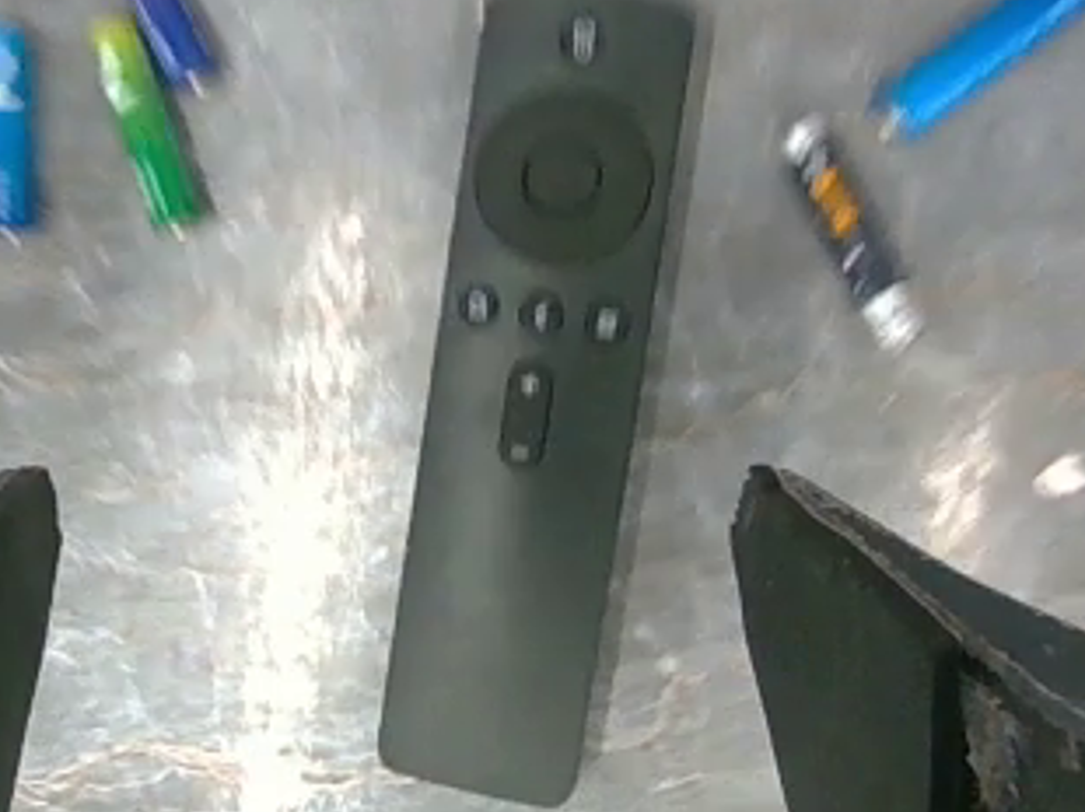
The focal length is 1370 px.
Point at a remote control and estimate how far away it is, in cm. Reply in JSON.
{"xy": [582, 71], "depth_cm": 24.5}
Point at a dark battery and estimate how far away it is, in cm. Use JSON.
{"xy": [841, 215], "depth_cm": 23.9}
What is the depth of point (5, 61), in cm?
27.5
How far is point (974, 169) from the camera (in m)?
0.243
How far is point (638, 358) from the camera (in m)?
0.247
